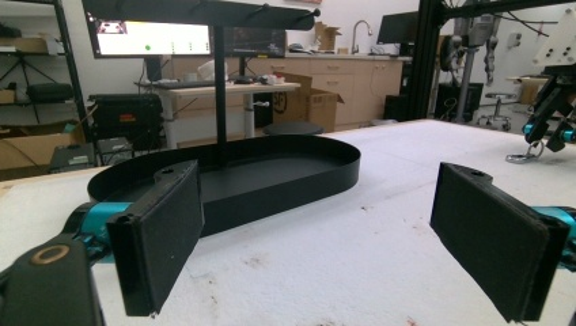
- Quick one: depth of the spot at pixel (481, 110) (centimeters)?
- Its depth is about 377.2 centimeters.
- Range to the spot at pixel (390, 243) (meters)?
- Approximately 0.233 meters.
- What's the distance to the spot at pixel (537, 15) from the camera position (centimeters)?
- Close to 338.6 centimeters.
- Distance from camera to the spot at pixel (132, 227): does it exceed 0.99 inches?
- Yes.
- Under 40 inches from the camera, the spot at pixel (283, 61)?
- No.
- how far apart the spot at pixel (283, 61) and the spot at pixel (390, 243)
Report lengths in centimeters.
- I'd say 264.2 centimeters.
